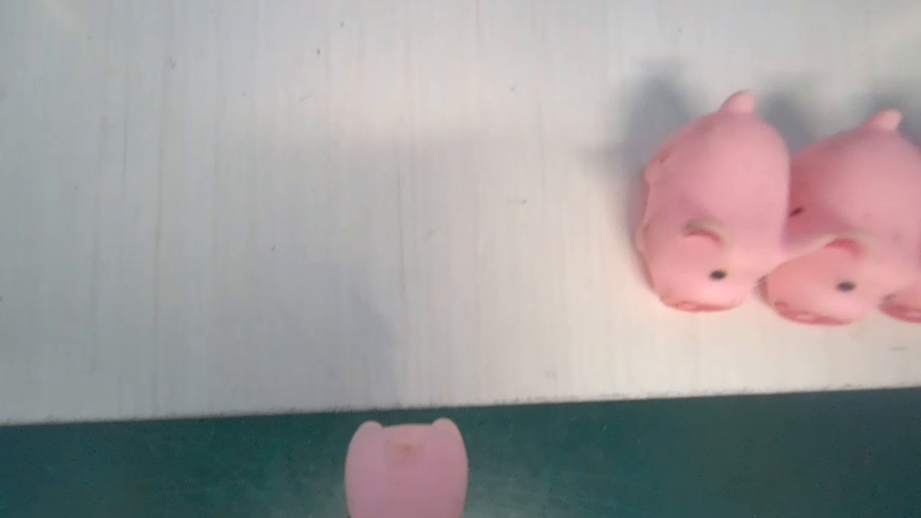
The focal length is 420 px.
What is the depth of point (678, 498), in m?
0.182
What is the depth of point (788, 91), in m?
0.129
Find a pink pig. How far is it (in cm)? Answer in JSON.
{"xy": [858, 178], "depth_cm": 10.5}
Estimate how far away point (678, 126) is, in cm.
12.7
